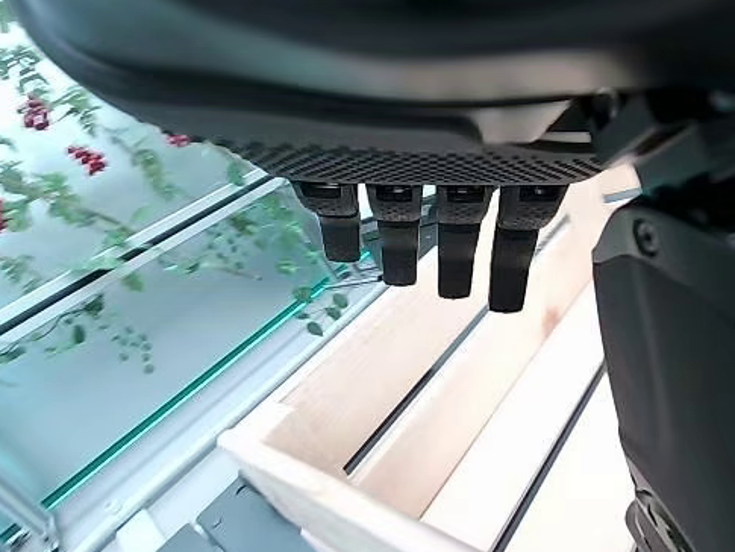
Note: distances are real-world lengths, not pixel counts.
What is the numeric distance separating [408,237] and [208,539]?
1.157 ft

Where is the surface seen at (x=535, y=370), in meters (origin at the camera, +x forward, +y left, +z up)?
(0.335, -0.129, -0.072)

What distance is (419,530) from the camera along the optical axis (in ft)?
0.401

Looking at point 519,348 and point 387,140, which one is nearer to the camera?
point 387,140

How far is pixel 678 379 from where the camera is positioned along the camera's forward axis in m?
0.056

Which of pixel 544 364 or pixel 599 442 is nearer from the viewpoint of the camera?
pixel 599 442

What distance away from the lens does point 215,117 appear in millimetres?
61

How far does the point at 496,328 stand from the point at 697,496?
0.266 m

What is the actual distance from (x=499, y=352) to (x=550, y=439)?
70mm

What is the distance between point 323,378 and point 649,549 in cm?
18.4

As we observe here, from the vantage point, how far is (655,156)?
0.057 meters

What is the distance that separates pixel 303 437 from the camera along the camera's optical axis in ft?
0.764

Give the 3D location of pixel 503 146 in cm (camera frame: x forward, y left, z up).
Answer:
(6.5, -1.9, 1.8)

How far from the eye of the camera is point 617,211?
0.207 ft

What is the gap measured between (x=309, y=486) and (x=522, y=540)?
0.150 metres

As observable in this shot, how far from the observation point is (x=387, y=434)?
0.872ft

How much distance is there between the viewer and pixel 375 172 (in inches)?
3.35

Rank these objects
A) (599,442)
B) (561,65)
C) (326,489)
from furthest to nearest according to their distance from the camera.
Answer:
(599,442) → (326,489) → (561,65)

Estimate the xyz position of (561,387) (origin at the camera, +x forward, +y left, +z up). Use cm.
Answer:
(31.0, -13.9, -7.9)

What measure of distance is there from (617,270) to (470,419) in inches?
10.16

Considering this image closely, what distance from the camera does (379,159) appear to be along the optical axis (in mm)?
78

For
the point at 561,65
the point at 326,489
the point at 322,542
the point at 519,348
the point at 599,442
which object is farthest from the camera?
the point at 519,348
